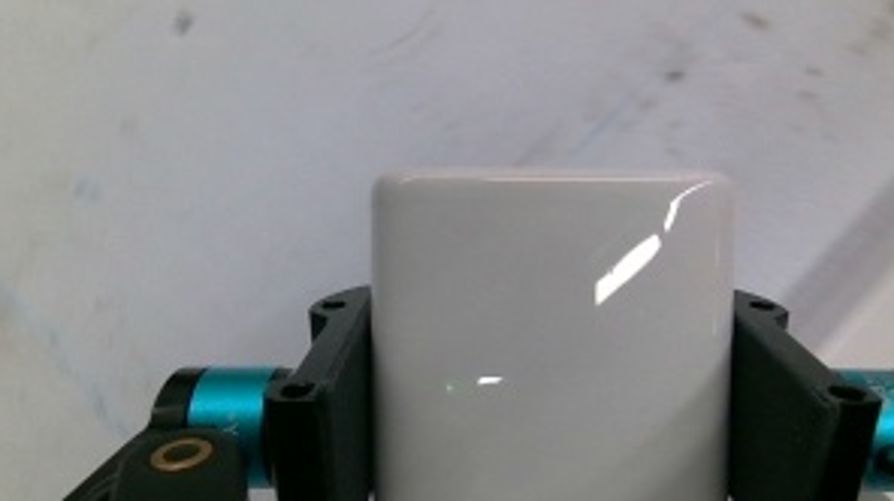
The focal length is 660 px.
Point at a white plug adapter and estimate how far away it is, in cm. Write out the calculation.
Location: (551, 276)
Edge pixels: (376, 365), (726, 365)
Apparent size = 726 - 376 = 350 px
True size ≈ 4.8 cm
Distance = focal length · true size / apparent size = 660 · 4.8 / 350 = 9.1 cm
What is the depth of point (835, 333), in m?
0.152
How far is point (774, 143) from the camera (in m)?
0.191
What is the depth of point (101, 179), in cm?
18.9
